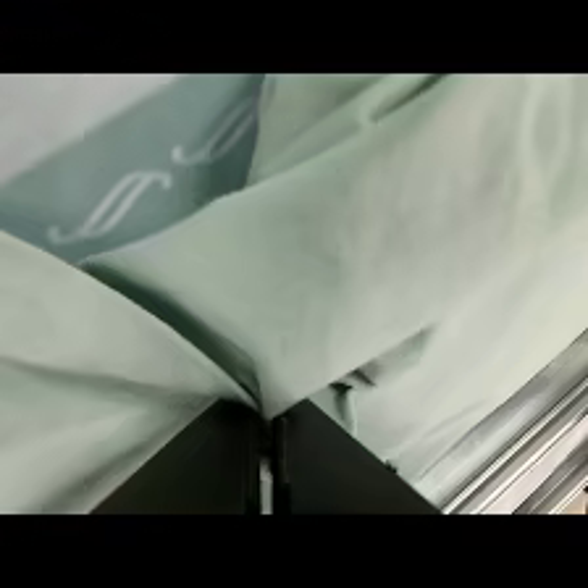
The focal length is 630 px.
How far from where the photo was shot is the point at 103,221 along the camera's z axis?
0.525ft

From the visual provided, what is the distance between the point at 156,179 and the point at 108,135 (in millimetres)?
17

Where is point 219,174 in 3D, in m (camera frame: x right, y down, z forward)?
(-0.015, -0.036, 0.173)

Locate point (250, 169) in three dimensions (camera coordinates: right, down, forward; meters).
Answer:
(-0.007, -0.038, 0.178)

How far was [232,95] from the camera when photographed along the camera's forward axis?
0.164 m

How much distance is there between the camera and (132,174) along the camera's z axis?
15.8cm

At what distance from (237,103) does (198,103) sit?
0.039 ft

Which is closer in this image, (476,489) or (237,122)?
(237,122)

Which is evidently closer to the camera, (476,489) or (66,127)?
(66,127)

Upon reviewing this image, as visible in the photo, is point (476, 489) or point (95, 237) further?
point (476, 489)

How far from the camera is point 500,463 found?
0.418 meters

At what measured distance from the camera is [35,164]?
14.4 centimetres

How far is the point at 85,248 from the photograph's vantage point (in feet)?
0.527

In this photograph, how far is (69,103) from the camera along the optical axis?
141mm

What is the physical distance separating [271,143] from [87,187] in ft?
0.178

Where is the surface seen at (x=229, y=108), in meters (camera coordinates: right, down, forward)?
(-0.012, -0.051, 0.166)

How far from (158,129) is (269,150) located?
0.117ft

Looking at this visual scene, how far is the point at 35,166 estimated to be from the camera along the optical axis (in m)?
0.144

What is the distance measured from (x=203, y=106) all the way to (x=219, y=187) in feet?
0.077

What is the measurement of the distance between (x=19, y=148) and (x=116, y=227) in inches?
1.24

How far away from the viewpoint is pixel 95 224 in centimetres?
15.9
